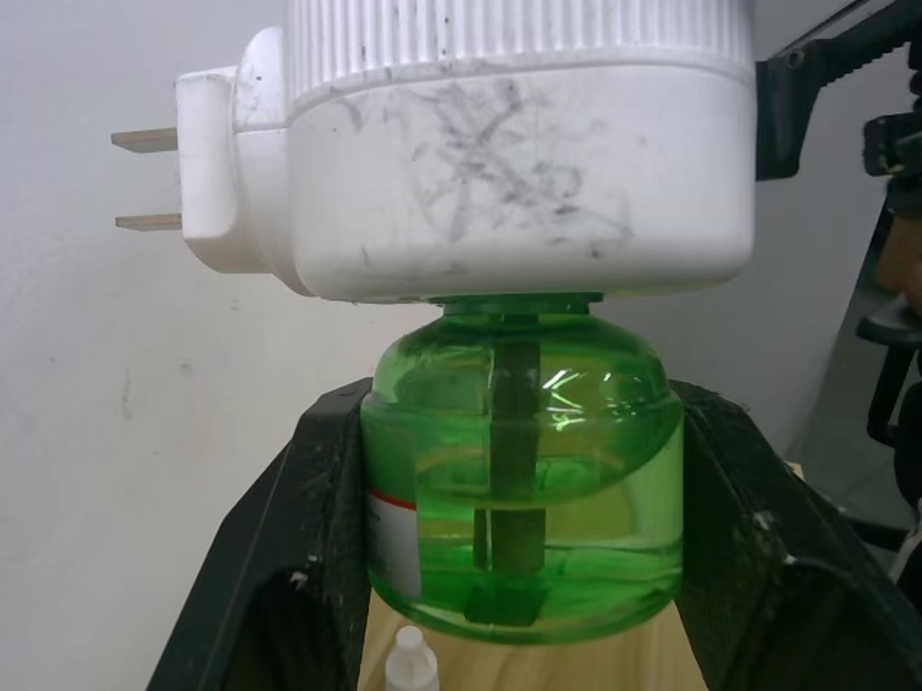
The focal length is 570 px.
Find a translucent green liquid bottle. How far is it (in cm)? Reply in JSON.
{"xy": [552, 382], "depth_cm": 6.4}
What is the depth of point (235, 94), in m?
0.064
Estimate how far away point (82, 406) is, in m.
0.253
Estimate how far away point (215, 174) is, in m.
0.068
